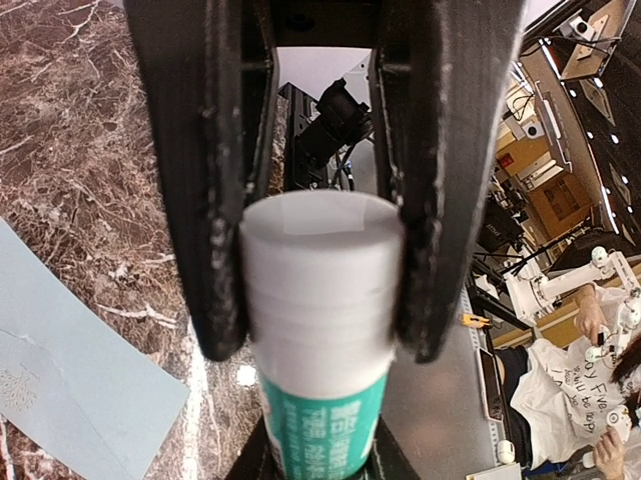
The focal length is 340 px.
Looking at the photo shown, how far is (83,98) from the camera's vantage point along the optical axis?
1.022 ft

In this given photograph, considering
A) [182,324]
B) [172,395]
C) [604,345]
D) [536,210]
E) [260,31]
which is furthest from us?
[536,210]

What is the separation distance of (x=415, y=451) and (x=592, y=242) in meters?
2.625

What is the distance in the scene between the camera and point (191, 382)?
0.842 feet

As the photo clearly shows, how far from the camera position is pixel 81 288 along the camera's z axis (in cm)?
23.1

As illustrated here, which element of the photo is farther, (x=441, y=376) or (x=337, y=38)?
(x=441, y=376)

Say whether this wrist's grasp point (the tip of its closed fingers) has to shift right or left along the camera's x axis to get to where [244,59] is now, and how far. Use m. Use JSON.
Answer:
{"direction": "left", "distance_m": 0.018}

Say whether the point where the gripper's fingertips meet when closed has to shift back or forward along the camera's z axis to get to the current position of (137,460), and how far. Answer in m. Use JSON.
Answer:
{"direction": "forward", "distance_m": 0.099}

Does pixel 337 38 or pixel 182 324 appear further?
pixel 182 324

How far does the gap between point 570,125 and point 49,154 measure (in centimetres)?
600.7

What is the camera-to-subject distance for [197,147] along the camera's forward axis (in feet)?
0.110

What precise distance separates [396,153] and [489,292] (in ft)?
2.794

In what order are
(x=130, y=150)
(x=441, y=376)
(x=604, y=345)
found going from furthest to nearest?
(x=604, y=345) > (x=441, y=376) > (x=130, y=150)

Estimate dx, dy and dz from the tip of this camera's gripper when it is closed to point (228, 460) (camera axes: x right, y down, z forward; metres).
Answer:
(-0.071, 0.126, 0.146)

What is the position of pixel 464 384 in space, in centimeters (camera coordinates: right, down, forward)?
(26.6, 25.1, 52.8)

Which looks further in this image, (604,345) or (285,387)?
(604,345)

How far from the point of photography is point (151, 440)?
0.677 ft

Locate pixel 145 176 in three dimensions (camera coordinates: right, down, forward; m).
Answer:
(-0.174, -0.068, 0.327)

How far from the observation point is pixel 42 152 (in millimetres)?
252

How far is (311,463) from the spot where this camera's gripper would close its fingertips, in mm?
37

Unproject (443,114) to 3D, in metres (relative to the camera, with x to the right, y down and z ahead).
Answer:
(0.014, -0.013, 0.033)

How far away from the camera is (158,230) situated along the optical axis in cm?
30.8

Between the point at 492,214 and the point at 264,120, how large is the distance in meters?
3.681

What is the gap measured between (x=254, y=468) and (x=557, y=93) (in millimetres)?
5843

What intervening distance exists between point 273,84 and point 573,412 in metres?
0.992

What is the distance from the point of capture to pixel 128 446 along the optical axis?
0.633 feet

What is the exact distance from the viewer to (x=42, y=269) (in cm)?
21.2
